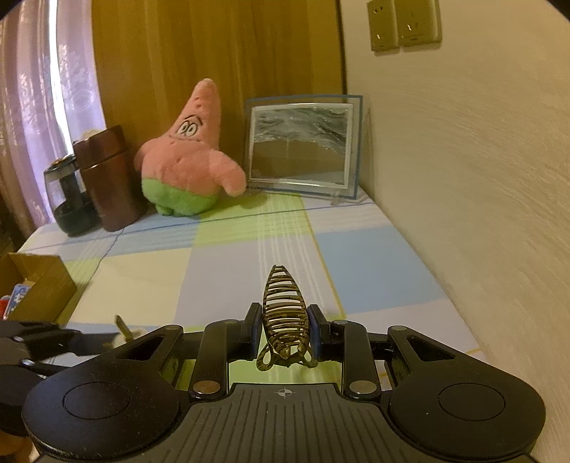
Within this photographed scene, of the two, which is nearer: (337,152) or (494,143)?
(494,143)

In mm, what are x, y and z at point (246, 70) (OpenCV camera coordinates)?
(-70, -330, 418)

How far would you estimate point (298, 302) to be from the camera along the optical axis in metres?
0.13

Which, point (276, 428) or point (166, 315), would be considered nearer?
point (276, 428)

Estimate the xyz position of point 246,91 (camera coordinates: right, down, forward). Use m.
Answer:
(-0.071, -0.293, 0.442)

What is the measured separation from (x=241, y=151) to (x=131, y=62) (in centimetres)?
30.9

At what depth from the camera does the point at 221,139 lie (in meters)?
0.49

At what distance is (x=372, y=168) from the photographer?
418mm

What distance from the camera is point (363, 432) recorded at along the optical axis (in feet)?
0.14

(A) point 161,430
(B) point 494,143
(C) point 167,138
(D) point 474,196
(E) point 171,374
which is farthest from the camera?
(C) point 167,138

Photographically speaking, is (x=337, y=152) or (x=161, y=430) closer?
(x=161, y=430)

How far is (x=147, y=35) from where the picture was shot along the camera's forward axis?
34.2cm

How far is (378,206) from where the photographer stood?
42.2 cm

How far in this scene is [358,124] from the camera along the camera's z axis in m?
0.38

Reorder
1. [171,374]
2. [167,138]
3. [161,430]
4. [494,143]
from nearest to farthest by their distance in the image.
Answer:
[161,430] < [171,374] < [494,143] < [167,138]

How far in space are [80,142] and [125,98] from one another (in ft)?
0.42

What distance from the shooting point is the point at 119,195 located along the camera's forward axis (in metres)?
0.43

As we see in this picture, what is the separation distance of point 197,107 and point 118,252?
28.0 centimetres

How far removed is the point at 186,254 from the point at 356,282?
0.23m

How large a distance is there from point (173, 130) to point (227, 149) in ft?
0.40

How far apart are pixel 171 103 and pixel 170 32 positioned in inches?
5.97

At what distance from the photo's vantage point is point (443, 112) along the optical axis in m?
0.20

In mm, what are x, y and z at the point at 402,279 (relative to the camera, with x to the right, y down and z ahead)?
(131, 37, 271)
